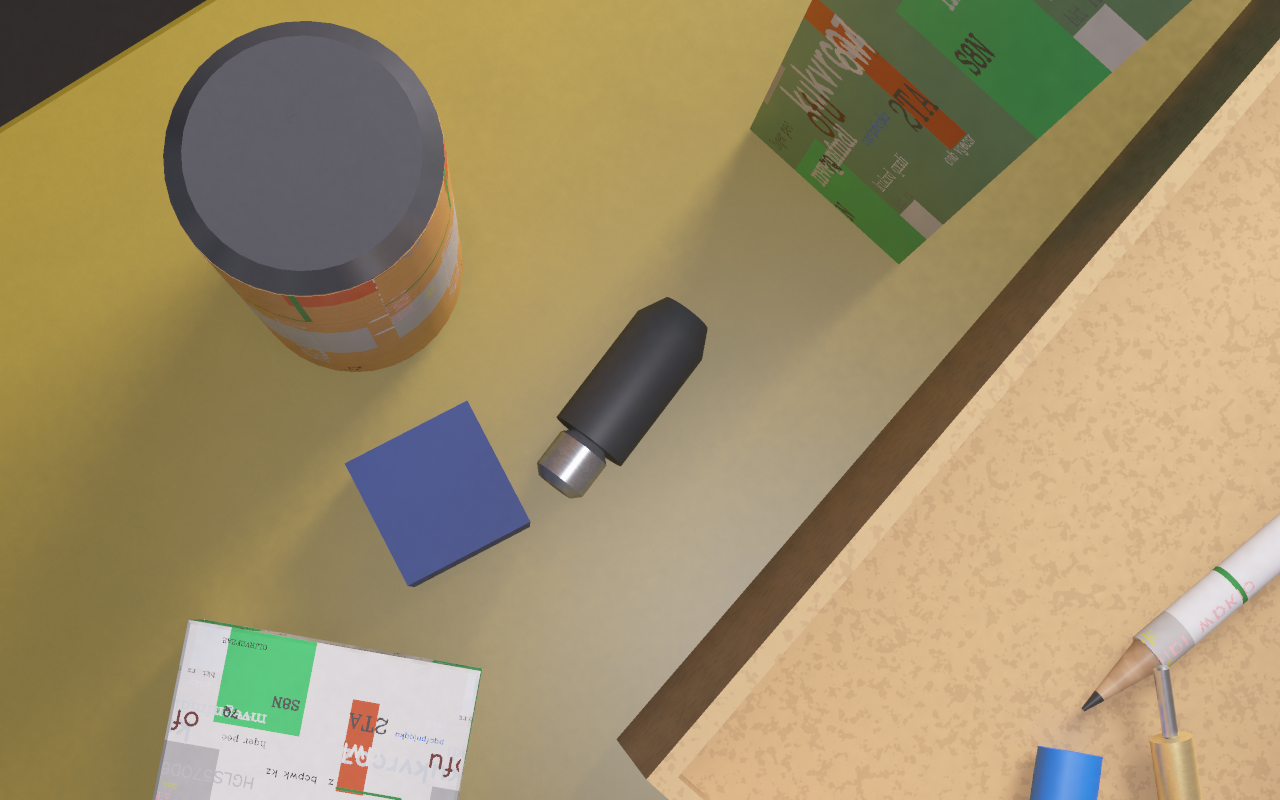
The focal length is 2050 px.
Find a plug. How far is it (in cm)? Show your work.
Pixel: (624, 395)
Edge pixels: (554, 486), (688, 310)
Size in pixels = √((688 - 554)² + (486 - 310)²) = 221 px
Real size ≈ 5.4 cm
Distance from the camera = focal length × real size / size in pixels = 2050 × 5.4 / 221 = 50.1 cm
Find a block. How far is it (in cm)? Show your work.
Pixel: (438, 494)
Edge pixels: (406, 432), (471, 557)
Size in pixels = √((471 - 406)² + (557 - 432)²) = 141 px
Real size ≈ 3.3 cm
Distance from the camera = focal length × real size / size in pixels = 2050 × 3.3 / 141 = 48.0 cm
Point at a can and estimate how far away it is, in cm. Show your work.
Pixel: (320, 191)
Edge pixels: (227, 282), (430, 100)
Size in pixels = √((430 - 227)² + (282 - 100)²) = 273 px
Real size ≈ 5.2 cm
Distance from the camera = focal length × real size / size in pixels = 2050 × 5.2 / 273 = 39.0 cm
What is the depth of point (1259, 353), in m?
0.525
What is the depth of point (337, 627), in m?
0.507
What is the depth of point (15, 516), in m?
0.506
